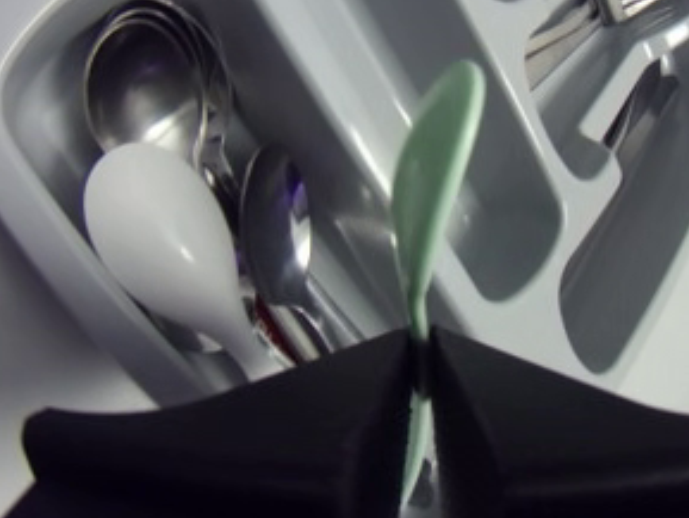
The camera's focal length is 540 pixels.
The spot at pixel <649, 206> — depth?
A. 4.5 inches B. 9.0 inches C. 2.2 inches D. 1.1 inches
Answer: B
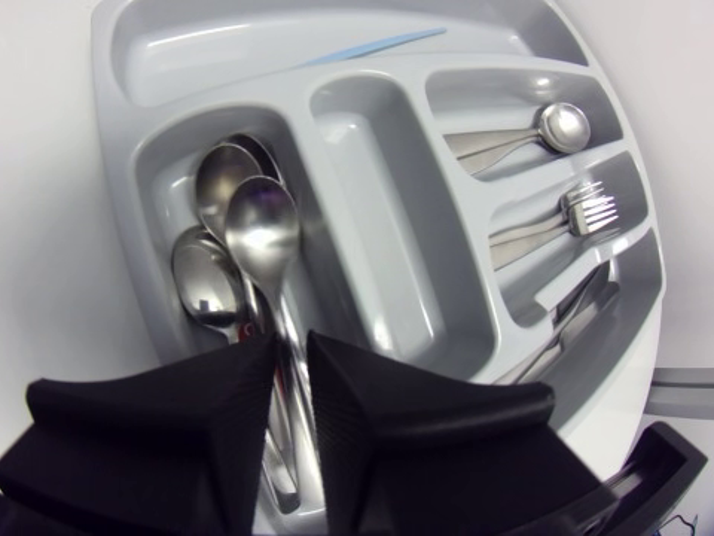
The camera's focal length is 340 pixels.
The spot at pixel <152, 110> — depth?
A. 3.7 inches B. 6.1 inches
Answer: A
